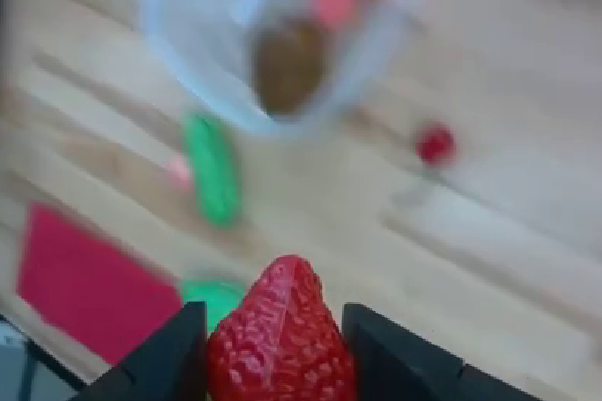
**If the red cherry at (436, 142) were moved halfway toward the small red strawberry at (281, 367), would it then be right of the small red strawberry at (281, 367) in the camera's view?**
yes

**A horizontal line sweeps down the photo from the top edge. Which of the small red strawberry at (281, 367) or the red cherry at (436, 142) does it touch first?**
the red cherry

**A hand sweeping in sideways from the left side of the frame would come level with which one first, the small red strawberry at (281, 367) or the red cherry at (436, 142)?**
the small red strawberry

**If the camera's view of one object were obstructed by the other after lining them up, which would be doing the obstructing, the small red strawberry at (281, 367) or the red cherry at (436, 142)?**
the small red strawberry

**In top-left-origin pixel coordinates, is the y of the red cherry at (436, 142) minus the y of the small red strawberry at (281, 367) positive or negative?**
negative

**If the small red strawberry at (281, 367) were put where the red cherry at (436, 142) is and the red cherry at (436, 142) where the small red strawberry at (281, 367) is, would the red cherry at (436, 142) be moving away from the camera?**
no

